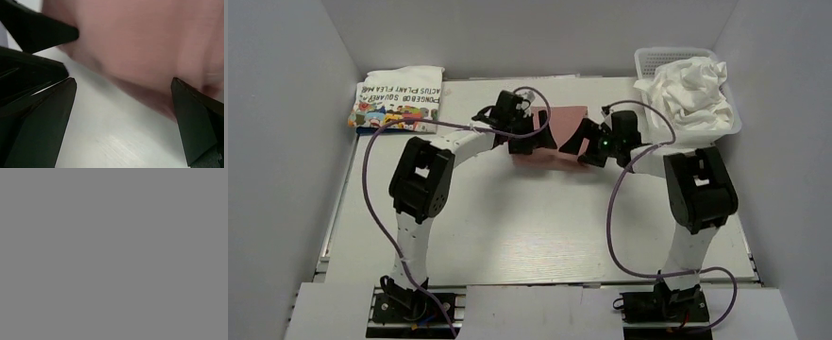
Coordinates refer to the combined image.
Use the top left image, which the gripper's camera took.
what's the forward distance to the pink t-shirt at x=154, y=5 from the fingertips along the approach axis
Use inches. 2in.
Does the pink t-shirt at x=154, y=5 appear on the left or right relative to the tool tip? Right.
